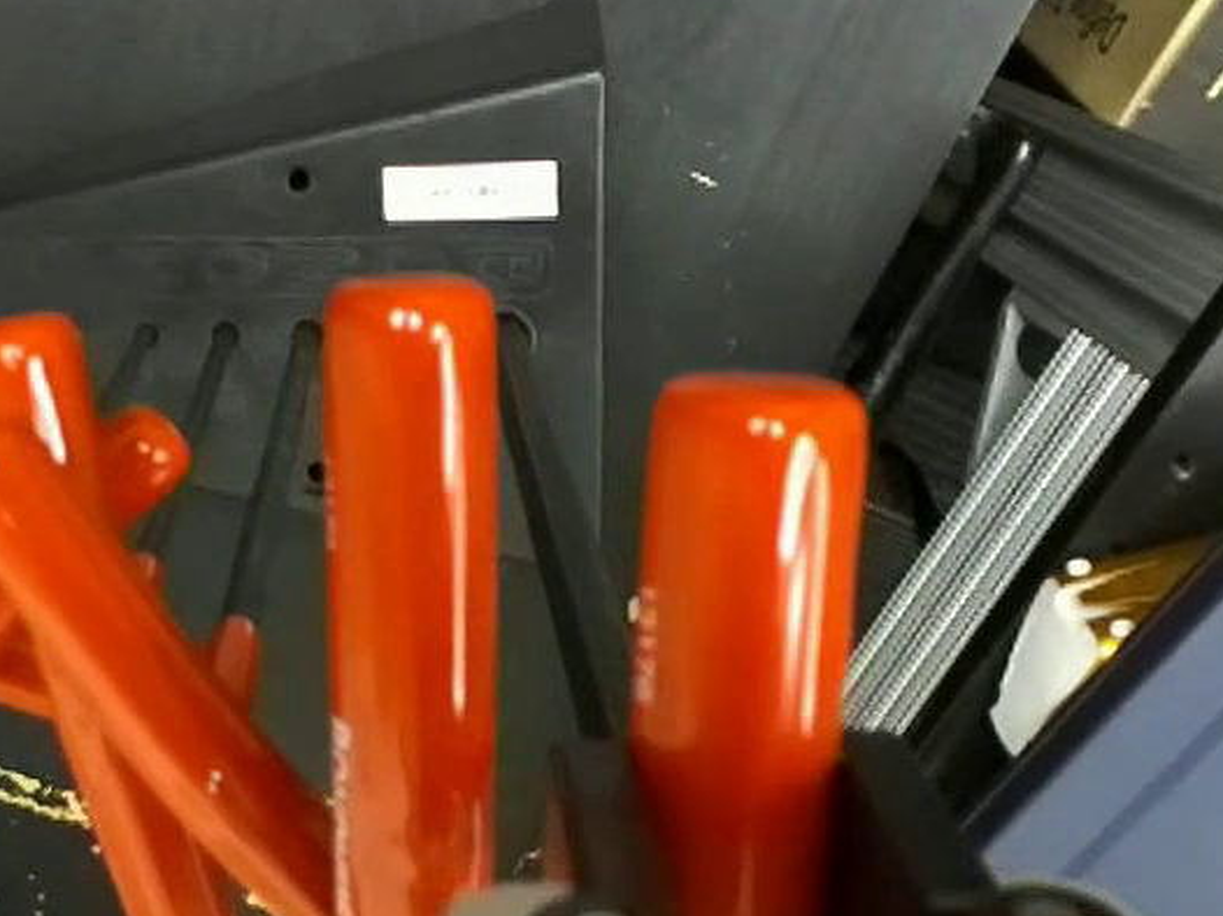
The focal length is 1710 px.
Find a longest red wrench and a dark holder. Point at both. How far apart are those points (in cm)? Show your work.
Longest red wrench: at (747, 591), depth ≈ 15.5 cm
Dark holder: at (235, 219), depth ≈ 43.7 cm
Gap in the image plane ≈ 13.1 cm
Depth gap = 43.7 - 15.5 = 28.2 cm
Straight-line distance = sqrt(gap in the image plane^2 + depth gap^2) = sqrt(13.1^2 + 28.2^2) = 31.1 cm
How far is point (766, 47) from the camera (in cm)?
43.9
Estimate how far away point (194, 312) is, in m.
0.45
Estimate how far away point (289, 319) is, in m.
0.44
